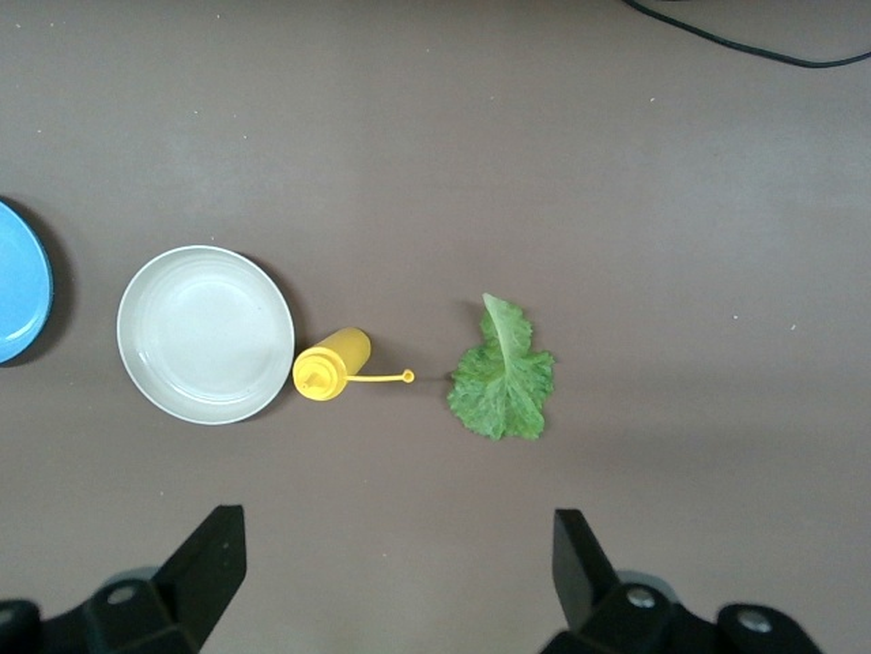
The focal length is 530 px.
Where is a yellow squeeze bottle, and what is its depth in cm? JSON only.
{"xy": [331, 364], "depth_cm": 44.5}
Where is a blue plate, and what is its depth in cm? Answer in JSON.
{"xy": [25, 271], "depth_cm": 58.0}
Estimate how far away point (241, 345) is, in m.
0.59
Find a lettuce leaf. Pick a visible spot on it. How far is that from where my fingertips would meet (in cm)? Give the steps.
Where the fingertips would meet: at (404, 521), depth ≈ 16.4 cm
Lettuce leaf: at (504, 380), depth ≈ 57.6 cm
Forward = object depth − fingertip depth = 57.6 − 16.4 = 41.2 cm
Right of the fingertips ≈ 8.2 cm
Down from the fingertips ≈ -0.4 cm
Distance = √(forward² + right² + down²) = √(41.2² + 8.2² + (-0.4)²) = 42.0 cm
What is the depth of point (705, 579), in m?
0.62
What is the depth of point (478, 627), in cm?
64.3
